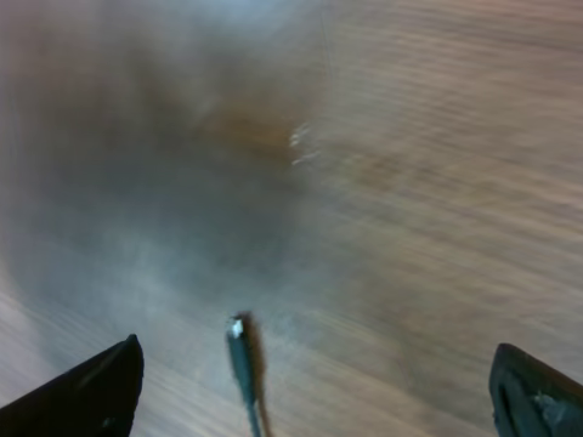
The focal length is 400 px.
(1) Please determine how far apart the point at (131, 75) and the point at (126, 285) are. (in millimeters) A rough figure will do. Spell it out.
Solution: one hundred four millimetres
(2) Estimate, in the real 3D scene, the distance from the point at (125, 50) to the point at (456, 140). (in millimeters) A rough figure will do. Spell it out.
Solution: one hundred fifty-one millimetres
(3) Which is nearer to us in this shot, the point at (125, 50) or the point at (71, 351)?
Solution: the point at (125, 50)
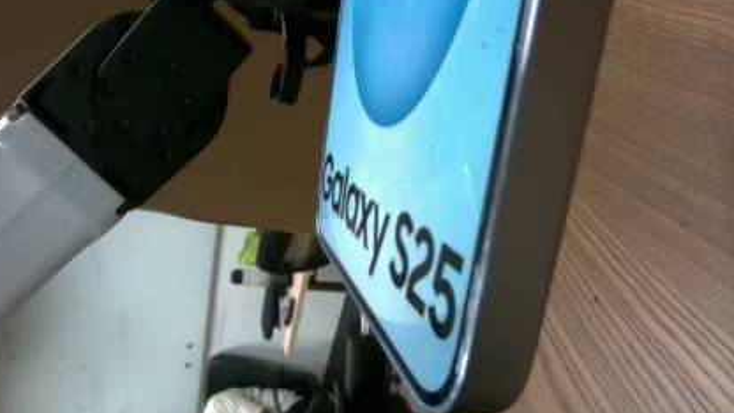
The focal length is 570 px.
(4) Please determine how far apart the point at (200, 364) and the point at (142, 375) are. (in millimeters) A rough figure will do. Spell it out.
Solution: two hundred seventy-two millimetres
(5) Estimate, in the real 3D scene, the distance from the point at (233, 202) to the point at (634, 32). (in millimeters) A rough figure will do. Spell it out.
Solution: five hundred thirty-eight millimetres
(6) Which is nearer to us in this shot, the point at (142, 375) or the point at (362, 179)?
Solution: the point at (362, 179)
